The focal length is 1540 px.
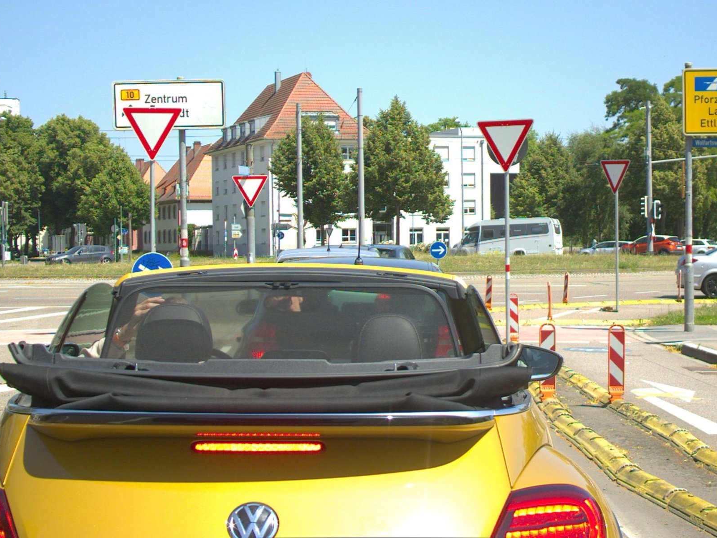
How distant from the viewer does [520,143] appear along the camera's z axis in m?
21.5

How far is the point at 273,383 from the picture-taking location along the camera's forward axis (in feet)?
14.2

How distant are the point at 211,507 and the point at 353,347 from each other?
1291mm

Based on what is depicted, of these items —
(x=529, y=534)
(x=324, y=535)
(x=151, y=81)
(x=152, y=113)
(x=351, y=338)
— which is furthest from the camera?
(x=151, y=81)

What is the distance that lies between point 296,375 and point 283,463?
3.79 ft

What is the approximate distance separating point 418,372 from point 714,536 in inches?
157

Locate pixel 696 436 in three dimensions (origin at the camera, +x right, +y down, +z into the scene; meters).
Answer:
(2.59, 1.27, 11.76)

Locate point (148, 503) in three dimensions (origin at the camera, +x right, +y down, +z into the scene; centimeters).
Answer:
(-47, 52, 343)

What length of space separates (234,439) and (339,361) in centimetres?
122

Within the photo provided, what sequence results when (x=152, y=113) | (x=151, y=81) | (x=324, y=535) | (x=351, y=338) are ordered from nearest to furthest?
1. (x=324, y=535)
2. (x=351, y=338)
3. (x=152, y=113)
4. (x=151, y=81)

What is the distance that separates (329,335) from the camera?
15.3ft

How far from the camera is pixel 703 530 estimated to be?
8.20 metres

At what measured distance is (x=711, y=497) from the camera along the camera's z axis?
941 cm

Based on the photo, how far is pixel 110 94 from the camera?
25.1m

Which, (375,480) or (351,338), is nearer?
(375,480)

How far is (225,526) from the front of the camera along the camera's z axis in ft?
11.1

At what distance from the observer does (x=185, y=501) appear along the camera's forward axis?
342cm

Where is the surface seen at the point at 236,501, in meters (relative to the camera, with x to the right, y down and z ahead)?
(-0.27, 0.52, 3.45)

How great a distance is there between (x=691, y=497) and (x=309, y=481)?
19.7ft

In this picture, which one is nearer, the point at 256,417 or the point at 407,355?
the point at 256,417

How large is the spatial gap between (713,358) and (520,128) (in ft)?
13.5

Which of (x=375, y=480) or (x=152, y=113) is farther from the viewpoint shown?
(x=152, y=113)

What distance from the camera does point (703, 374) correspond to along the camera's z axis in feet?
60.4
